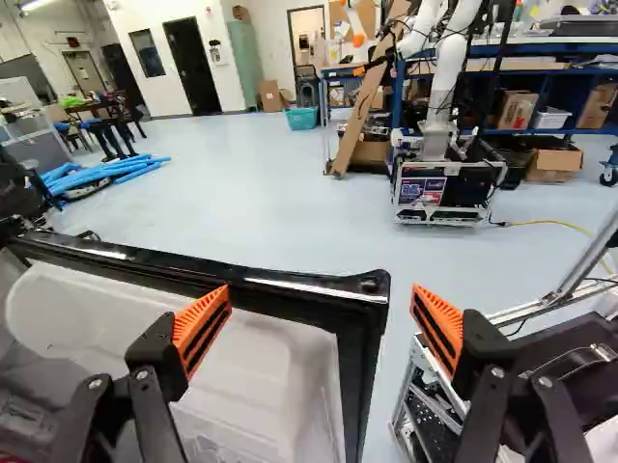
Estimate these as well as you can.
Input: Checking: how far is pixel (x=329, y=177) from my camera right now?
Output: 2.35 m
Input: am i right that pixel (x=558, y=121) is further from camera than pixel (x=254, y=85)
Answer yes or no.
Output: no
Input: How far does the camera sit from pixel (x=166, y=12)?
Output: 4.85 m
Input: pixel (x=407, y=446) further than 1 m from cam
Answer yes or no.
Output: no
